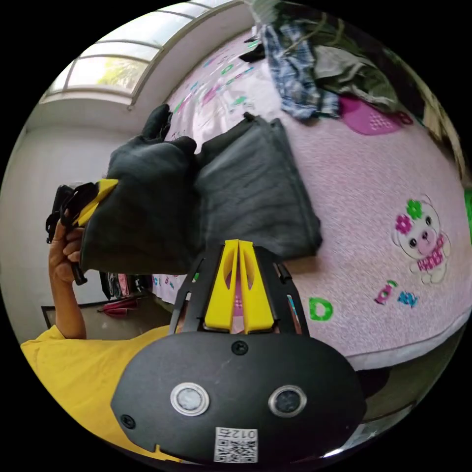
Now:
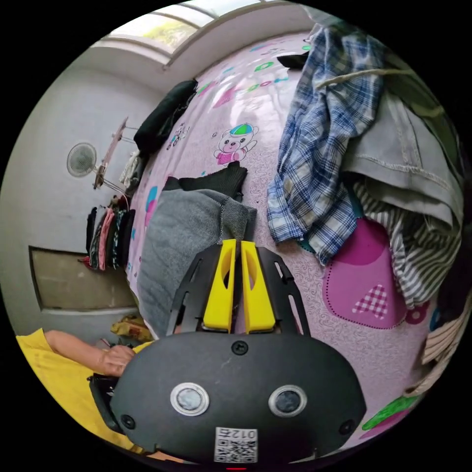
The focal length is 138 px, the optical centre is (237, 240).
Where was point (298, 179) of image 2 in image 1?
[297, 87]
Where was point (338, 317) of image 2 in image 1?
[372, 136]
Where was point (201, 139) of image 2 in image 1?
[205, 124]
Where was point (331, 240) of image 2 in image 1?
[332, 104]
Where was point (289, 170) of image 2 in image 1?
[290, 87]
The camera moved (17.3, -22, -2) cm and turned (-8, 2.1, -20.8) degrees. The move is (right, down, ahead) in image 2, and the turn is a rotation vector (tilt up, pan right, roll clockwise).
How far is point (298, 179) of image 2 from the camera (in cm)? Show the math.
In image 1: (297, 87)
Lens distortion: too large to triangulate
Depth by eye ≈ 15.6 cm
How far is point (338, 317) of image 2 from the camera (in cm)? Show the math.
In image 1: (372, 136)
Lens distortion: too large to triangulate
Depth by eye ≈ 14.3 cm
